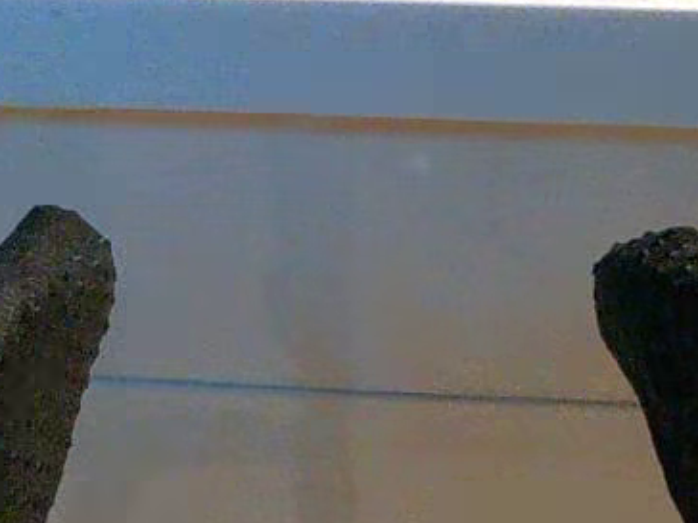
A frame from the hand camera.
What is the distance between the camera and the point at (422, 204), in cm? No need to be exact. Roughly 25 centimeters.
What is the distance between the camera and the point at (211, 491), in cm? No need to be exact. Roughly 35 centimeters.
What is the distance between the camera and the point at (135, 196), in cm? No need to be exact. Roughly 25 centimeters.
